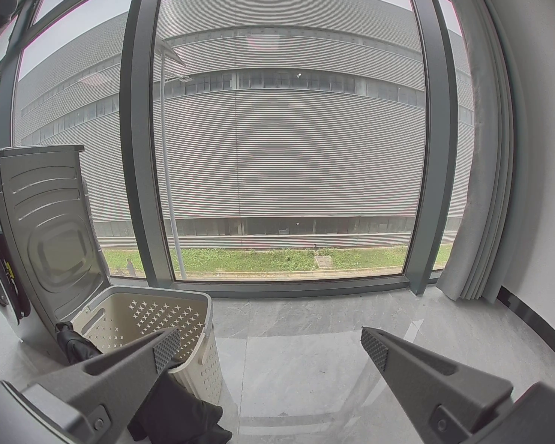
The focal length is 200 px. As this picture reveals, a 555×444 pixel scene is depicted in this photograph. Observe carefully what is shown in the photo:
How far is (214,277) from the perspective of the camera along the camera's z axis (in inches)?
41.00

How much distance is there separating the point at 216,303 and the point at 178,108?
0.99 m

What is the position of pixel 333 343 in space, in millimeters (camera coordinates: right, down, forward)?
(239, 503, 714)

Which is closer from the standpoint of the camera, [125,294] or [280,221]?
[125,294]

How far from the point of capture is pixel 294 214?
96.4 cm

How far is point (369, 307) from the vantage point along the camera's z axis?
924 mm

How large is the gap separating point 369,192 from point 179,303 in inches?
38.17

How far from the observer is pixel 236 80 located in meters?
0.75

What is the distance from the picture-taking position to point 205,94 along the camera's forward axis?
2.486ft

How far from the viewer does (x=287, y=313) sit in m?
0.90

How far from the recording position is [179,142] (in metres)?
0.82

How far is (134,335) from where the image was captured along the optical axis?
1.686 feet

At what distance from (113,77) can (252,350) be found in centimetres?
148.1

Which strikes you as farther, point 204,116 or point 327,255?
point 327,255

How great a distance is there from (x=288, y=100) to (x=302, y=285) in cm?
93.3

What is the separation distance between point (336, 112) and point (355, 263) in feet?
2.65

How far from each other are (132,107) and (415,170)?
1.41m

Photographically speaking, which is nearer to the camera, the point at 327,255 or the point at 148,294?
the point at 148,294

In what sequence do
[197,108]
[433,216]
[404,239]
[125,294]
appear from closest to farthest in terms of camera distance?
[125,294], [197,108], [433,216], [404,239]

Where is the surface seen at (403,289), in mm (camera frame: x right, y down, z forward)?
(785, 407, 1052)

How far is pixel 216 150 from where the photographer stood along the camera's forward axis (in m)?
0.84

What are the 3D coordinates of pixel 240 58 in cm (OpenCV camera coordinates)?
(-15.5, -73.7, 71.7)

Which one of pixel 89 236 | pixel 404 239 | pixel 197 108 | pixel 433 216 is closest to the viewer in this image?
pixel 89 236
